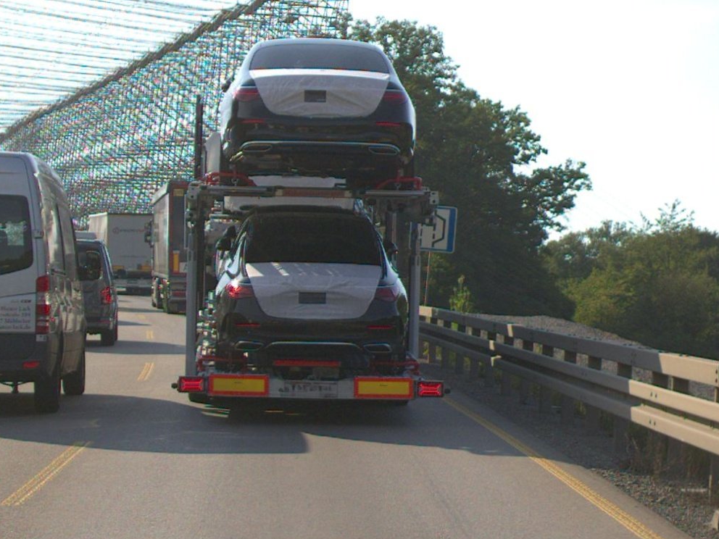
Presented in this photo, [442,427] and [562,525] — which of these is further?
[442,427]

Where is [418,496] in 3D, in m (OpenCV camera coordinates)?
(0.39, 1.50, 16.45)

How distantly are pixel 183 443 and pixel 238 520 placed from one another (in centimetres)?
642

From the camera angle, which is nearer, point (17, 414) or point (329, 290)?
point (329, 290)

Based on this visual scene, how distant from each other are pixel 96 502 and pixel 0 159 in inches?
356

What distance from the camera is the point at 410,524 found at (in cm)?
1456

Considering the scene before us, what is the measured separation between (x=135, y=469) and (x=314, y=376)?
22.8 ft

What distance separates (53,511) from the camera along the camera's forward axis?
1511cm

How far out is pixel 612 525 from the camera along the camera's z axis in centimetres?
1462

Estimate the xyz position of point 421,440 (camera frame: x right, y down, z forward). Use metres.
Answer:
(0.54, 1.50, 21.90)

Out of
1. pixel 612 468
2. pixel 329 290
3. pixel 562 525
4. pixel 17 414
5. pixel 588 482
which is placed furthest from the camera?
pixel 17 414

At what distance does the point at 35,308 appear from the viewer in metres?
23.9

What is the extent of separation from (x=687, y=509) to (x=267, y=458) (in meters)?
4.43

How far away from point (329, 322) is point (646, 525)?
862cm

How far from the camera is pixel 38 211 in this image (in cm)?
2416

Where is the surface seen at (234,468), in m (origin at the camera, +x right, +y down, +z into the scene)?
(-0.94, 1.48, 18.59)

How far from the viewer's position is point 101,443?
20766 mm

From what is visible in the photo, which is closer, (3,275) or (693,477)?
(693,477)

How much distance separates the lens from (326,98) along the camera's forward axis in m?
23.1

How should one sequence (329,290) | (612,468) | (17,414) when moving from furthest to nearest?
(17,414) → (329,290) → (612,468)

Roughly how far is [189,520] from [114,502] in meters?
0.96

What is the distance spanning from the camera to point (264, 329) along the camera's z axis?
901 inches

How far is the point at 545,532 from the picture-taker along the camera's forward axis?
558 inches
